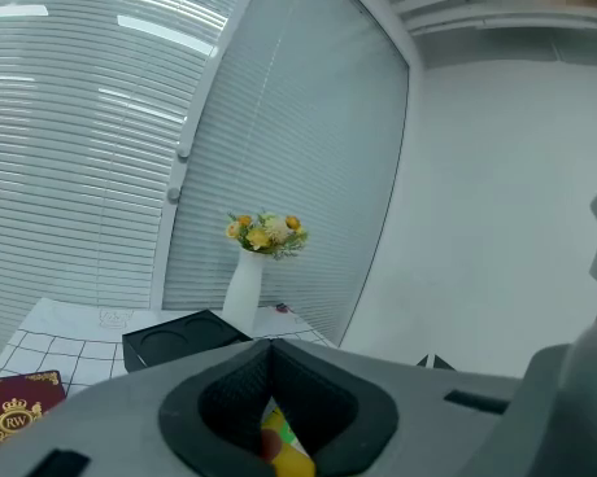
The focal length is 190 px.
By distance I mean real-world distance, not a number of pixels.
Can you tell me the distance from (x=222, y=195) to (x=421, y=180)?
1097mm

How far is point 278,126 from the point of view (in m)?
0.591

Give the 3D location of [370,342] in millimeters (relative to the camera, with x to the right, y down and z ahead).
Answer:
(458, 633, 1107)

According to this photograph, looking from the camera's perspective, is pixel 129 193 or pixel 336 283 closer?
pixel 129 193

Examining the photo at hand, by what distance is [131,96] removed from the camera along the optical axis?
1.003 feet

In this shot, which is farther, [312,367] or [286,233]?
[286,233]

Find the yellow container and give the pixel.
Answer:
[293,475]

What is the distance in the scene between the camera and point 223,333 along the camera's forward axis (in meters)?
0.351

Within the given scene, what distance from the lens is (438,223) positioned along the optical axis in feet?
3.225

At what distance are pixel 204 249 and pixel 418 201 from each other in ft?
3.713

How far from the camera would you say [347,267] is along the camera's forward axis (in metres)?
1.020

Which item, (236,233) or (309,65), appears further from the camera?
(309,65)

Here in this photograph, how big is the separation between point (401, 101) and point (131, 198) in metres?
1.501

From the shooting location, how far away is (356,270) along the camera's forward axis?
3.574 ft

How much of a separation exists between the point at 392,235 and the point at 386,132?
22.93 inches

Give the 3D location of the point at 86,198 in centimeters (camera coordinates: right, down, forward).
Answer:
(-48.4, -9.9, 29.4)

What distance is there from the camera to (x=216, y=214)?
52.9 centimetres

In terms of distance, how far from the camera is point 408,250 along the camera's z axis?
1.071 metres
